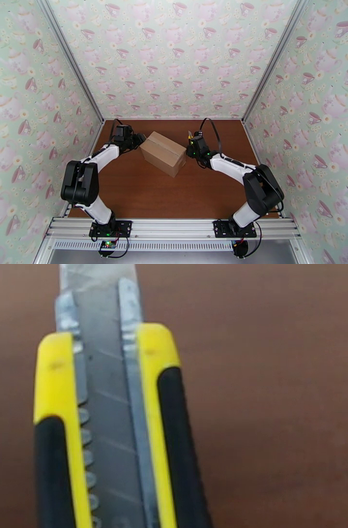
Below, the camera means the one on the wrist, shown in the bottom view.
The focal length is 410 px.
- Determine whether pixel <194, 396> is located at a distance greater than 0.49m from the camera. Write 1 for yes and 0 for no.
= 0
- Would you say pixel <225, 445> or pixel <115, 497> is farther from the camera?
= pixel <225, 445>
- Verify: pixel <48, 501> has smaller depth from the camera than pixel <220, 361>. Write 1 for yes and 0 for no.
= 1
- In this picture, how far from the camera is pixel <158, 376>, in m? Just the number.
= 0.077
- i need the depth for pixel <67, 469>
Give it in m. Just the number.
= 0.067
- Calculate the distance from pixel <158, 376> to pixel <48, 501>. Give it in m. Just the number.
= 0.031
